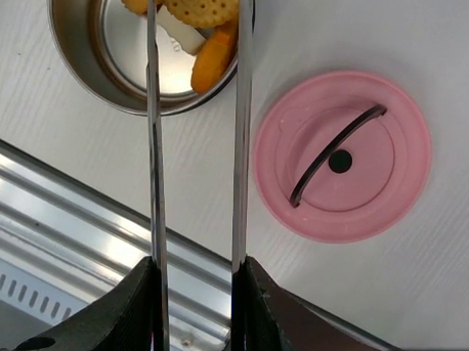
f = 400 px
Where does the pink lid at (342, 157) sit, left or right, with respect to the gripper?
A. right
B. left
A

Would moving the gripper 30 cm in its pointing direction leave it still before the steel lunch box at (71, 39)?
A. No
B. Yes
A

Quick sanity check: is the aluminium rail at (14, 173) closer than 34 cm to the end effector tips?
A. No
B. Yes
B

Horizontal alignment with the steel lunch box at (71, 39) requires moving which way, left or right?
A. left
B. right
A

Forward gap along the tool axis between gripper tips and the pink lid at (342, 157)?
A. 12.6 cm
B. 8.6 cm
A

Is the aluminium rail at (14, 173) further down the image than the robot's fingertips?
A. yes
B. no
B

